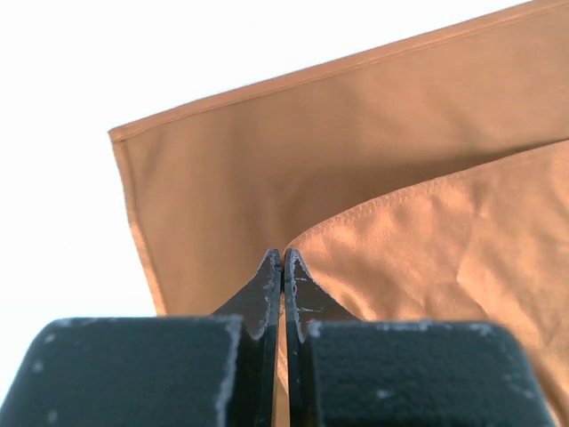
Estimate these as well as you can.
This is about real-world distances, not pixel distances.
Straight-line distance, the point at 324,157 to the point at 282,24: 7.9 centimeters.
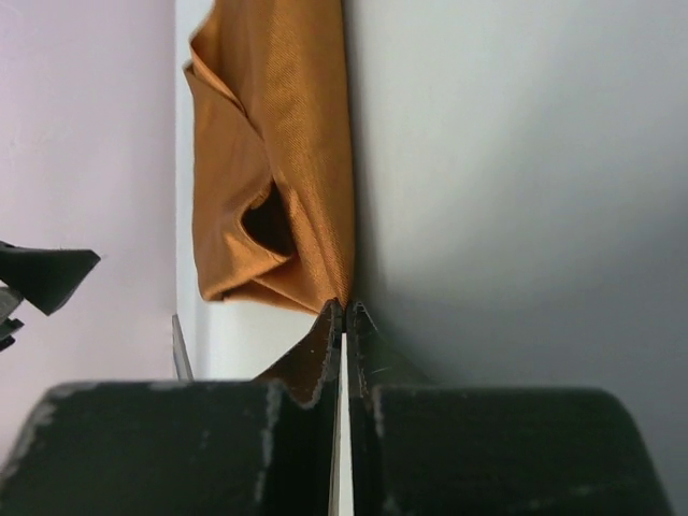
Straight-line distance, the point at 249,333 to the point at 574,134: 25.8 centimeters.
